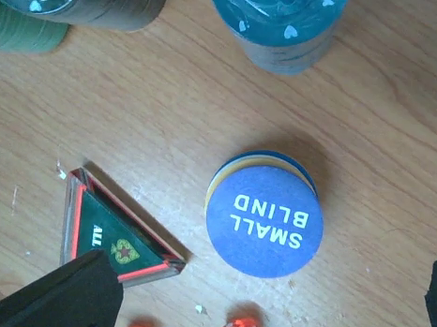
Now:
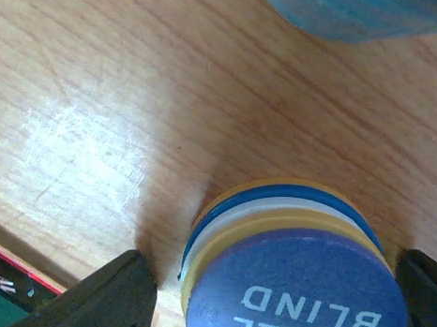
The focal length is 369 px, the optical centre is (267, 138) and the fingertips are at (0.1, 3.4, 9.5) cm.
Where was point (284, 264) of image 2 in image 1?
[254, 182]
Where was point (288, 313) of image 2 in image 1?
[258, 212]
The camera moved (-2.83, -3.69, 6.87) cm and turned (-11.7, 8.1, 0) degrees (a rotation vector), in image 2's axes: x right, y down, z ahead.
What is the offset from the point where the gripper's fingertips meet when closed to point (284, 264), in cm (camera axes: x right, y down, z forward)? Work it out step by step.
In image 1: (254, 182)
Lens distortion: small
Corrected for the turn = (254, 182) rotated by (11.7, -8.1, 0) degrees = (201, 106)
Shift in y = 106 - 264 = -158 px
Pixels from centre = 106 - 138 = -32 px
Depth = (focal length · move down - pixels from centre · move ahead) / shift = (369 · (-3.69) - (-32) · 6.87) / (-158) = (-1361.61 - (-219.84)) / (-158) = -1141.77 / (-158) = 7.2 cm
Right of the camera = (x - centre x) · depth / focal length = (284 - 267) · 7.2 / 369 = 0.3 cm
Down from the camera = (y - centre y) · depth / focal length = (264 - 138) · 7.2 / 369 = 2.5 cm
Offset = (right, down, depth) - fingertips = (0.3, 2.5, 7.2) - (0.1, 3.4, 9.5) = (0.2, -0.9, -2.3) cm
Between the fingers? no
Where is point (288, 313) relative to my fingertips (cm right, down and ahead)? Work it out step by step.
In image 1: (258, 212)
Lens distortion: small
Corrected for the turn = (258, 212) rotated by (11.7, -8.1, 0) degrees = (206, 136)
Shift in y = 136 - 313 = -177 px
Pixels from centre = 136 - 138 = -2 px
Depth = (focal length · move down - pixels from centre · move ahead) / shift = (369 · (-3.69) - (-2) · 6.87) / (-177) = (-1361.61 - (-13.74)) / (-177) = -1347.87 / (-177) = 7.6 cm
Right of the camera = (x - centre x) · depth / focal length = (288 - 267) · 7.6 / 369 = 0.4 cm
Down from the camera = (y - centre y) · depth / focal length = (313 - 138) · 7.6 / 369 = 3.6 cm
Offset = (right, down, depth) - fingertips = (0.4, 3.6, 7.6) - (0.1, 3.4, 9.5) = (0.3, 0.2, -1.9) cm
Between the fingers? yes
